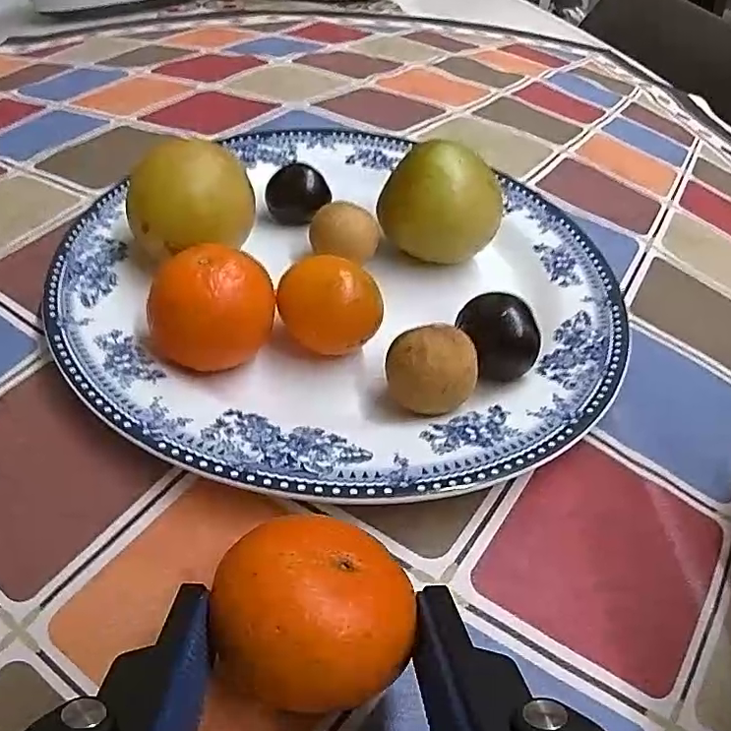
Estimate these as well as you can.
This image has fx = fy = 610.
**Question:** If the fingers spread to 0.84 inches, is the smaller orange at (328, 296) too wide for them? True or false?
**Answer:** true

**Question:** In the camera image, is the smaller orange at (328, 296) up or down from the blue-and-white plate at (295, 425)?
**Answer:** up

